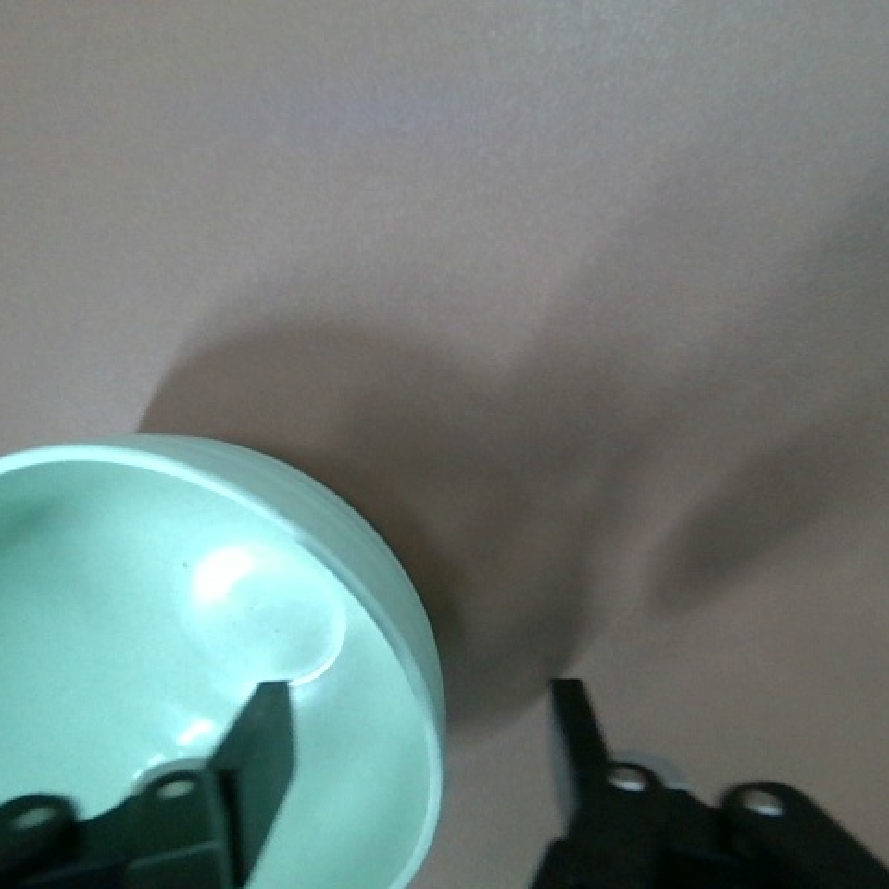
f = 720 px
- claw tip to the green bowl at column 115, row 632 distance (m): 0.088
